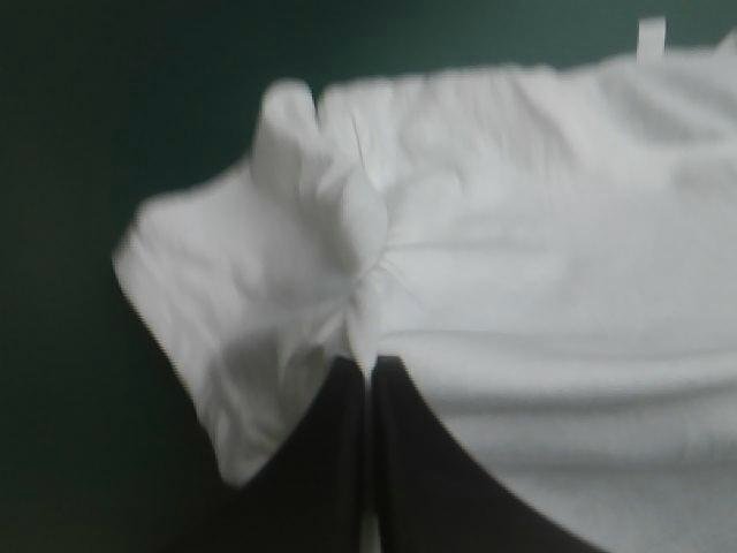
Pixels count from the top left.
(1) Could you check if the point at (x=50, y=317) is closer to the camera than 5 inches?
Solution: No
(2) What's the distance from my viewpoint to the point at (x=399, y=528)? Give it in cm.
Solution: The point at (x=399, y=528) sits about 6.3 centimetres away.
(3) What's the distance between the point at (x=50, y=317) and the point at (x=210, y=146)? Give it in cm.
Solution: roughly 11.5 centimetres
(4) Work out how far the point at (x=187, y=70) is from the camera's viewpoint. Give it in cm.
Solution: Depth: 32.3 centimetres.
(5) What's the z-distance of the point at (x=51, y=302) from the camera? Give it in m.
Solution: Depth: 0.275 metres.
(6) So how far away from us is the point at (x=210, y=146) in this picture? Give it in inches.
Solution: That's 12.1 inches.
